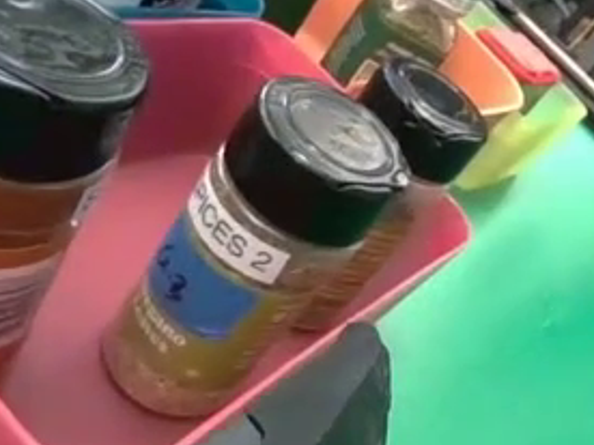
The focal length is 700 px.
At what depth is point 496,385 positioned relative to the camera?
11.01 inches

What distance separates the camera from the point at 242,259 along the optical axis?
19.7cm

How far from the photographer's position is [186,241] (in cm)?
20.8

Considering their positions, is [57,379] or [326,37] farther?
[326,37]

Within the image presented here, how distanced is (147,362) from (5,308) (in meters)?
0.046

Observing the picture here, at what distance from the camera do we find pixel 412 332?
281 millimetres

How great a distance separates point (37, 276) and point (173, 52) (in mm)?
109

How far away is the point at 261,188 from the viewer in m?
0.184

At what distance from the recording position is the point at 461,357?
0.283m

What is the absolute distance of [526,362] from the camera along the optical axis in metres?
0.299

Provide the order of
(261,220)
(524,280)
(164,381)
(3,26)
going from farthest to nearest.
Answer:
(524,280)
(164,381)
(261,220)
(3,26)

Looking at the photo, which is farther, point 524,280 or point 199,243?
point 524,280

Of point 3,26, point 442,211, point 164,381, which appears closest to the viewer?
point 3,26

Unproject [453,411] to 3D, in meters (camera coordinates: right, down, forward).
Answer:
(0.059, 0.073, 0.259)

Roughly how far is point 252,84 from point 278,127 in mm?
141

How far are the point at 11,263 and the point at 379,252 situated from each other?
0.405 ft

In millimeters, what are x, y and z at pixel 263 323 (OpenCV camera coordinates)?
(-9, 30, 213)

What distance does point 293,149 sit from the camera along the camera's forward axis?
177 mm

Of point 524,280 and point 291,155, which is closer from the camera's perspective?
point 291,155

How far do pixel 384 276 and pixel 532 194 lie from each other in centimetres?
19.1

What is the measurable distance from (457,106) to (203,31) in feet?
0.334

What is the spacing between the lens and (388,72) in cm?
23.1

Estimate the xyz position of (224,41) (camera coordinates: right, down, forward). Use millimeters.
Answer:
(-27, -71, 291)
